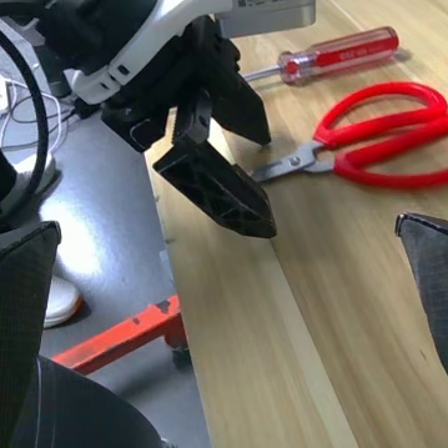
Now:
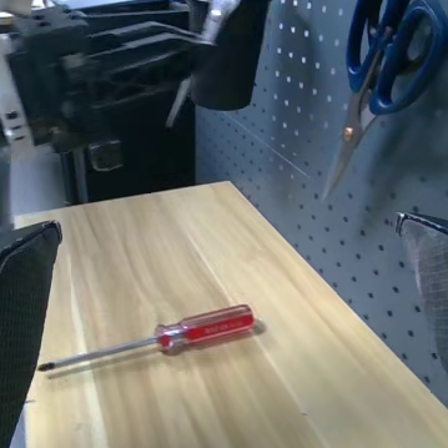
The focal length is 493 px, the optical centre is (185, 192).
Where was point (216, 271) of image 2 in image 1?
[345, 7]
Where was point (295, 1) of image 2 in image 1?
out of view
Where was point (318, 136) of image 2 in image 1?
out of view
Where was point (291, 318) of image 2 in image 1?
[444, 44]
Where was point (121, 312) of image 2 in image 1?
hidden
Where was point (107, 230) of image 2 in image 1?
out of view
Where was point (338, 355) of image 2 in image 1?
out of view
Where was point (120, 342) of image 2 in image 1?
hidden
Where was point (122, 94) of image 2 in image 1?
out of view
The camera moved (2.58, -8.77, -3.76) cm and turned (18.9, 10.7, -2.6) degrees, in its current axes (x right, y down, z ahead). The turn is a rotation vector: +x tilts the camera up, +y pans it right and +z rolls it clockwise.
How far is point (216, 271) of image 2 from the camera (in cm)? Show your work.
In image 1: (345, 7)
Lens distortion: small
Corrected for the turn = (345, 7) rotated by (-18.9, -10.7, 2.6) degrees = (245, 186)
Parallax in y = 186 − 271 = -85 px
Pixels from centre = 186 − 192 = -6 px
Depth = (focal length × move down − pixels from centre × move ahead) / parallax = (493 × (-8.77) − (-6) × (-3.76)) / (-85) = (-4323.61 − 22.56) / (-85) = -4346.17 / (-85) = 51.1 cm
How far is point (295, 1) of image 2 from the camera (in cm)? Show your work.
In image 1: out of view, so can't triangulate
Estimated depth ≈ 43.7 cm
